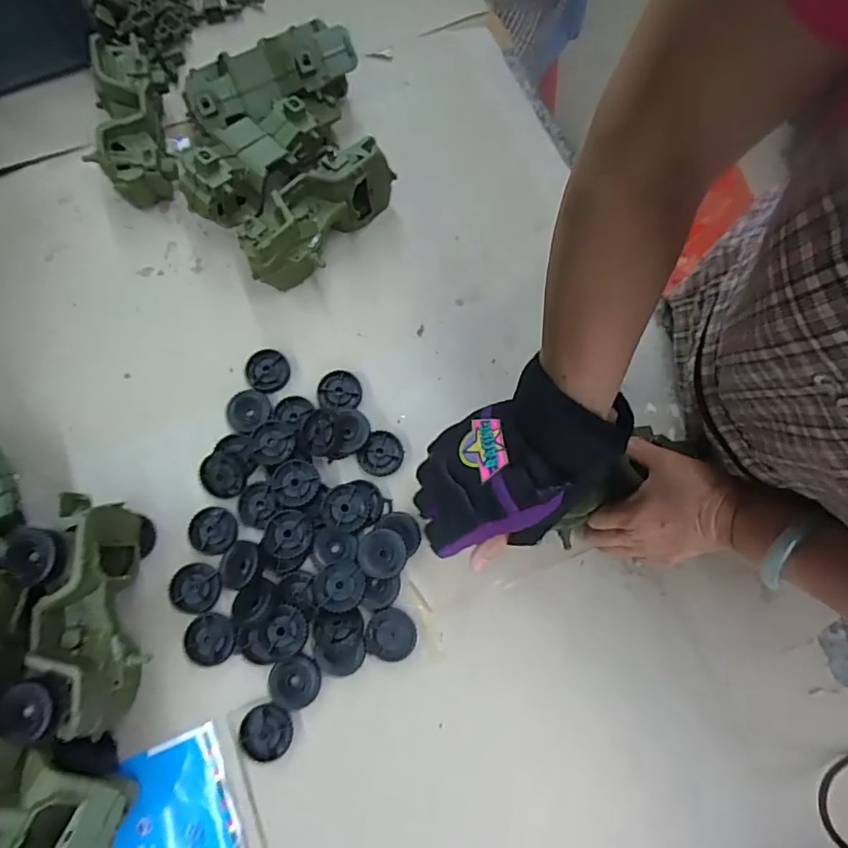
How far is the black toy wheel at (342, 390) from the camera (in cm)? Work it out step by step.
Edges: (316, 391), (362, 391)
Physical size ≈ 4.5 cm
Size in pixels = 362 - 316 = 46 px
Focal length ≈ 560 px
Depth = focal length · physical size / size in pixels = 560 · 4.5 / 46 = 54.8 cm
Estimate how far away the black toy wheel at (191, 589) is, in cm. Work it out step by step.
Edges: (168, 589), (221, 589)
Physical size ≈ 4.7 cm
Size in pixels = 221 - 168 = 53 px
Depth = focal length · physical size / size in pixels = 560 · 4.7 / 53 = 49.7 cm
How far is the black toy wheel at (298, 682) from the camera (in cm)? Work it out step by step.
Edges: (296, 654), (296, 711)
Physical size ≈ 4.8 cm
Size in pixels = 711 - 654 = 57 px
Depth = focal length · physical size / size in pixels = 560 · 4.8 / 57 = 47.2 cm
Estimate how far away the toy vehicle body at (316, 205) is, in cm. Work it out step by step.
Edges: (250, 270), (382, 152)
Physical size ≈ 18.3 cm
Size in pixels = √((382 - 250)² + (270 - 152)²) = 177 px
Depth = focal length · physical size / size in pixels = 560 · 18.3 / 177 = 57.9 cm
